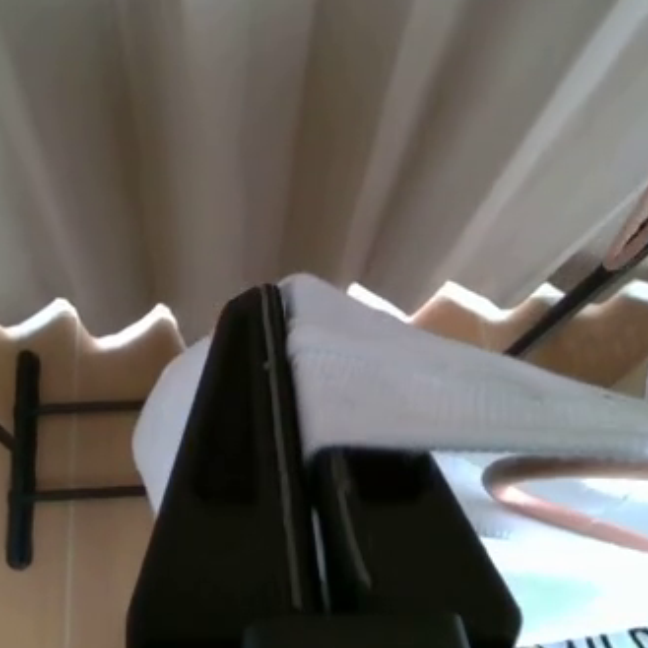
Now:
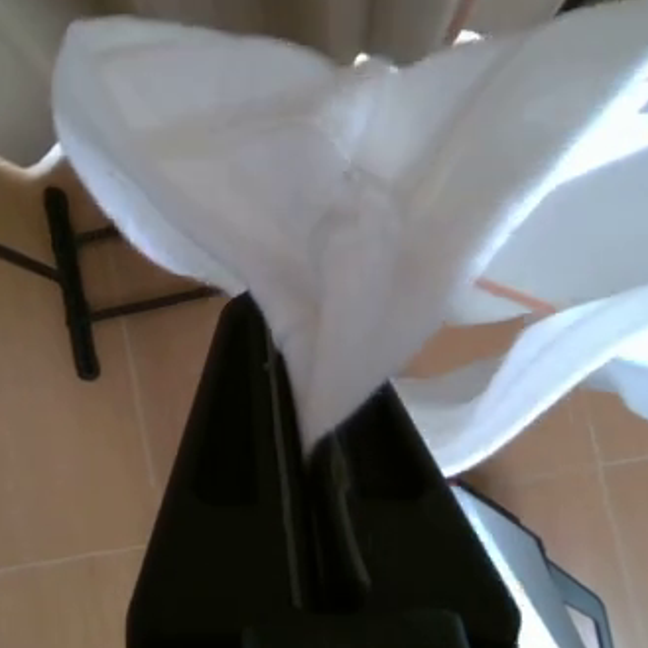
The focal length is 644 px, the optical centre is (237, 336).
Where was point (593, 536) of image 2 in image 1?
out of view
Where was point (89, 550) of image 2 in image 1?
out of view
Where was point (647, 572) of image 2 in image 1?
out of view
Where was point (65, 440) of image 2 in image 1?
out of view
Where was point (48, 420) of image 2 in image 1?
out of view
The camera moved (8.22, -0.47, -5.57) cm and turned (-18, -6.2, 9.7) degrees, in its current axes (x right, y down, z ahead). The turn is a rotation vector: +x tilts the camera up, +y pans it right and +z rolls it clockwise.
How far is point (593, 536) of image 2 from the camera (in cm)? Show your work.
Match in image 1: out of view, so can't triangulate
Depth by eye ≈ 114.4 cm
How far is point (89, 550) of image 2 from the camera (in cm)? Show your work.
Match in image 1: out of view, so can't triangulate
Depth by eye ≈ 126.4 cm
